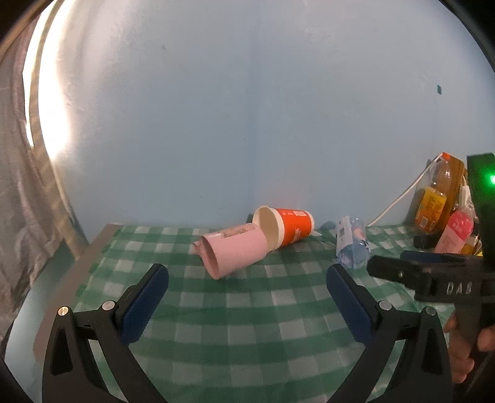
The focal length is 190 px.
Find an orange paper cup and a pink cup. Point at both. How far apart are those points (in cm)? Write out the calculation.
Orange paper cup: pixel (282, 227), depth ≈ 32.9 cm
Pink cup: pixel (225, 251), depth ≈ 27.1 cm
Gap in the image plane ≈ 9.7 cm
Depth gap = 32.9 - 27.1 = 5.8 cm
Total distance = √(gap in the image plane² + depth gap²) = √(9.7² + 5.8²) = 11.3 cm
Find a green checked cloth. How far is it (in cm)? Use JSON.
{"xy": [262, 333], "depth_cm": 21.3}
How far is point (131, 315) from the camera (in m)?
0.06
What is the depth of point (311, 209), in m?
0.42
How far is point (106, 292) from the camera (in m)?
0.23
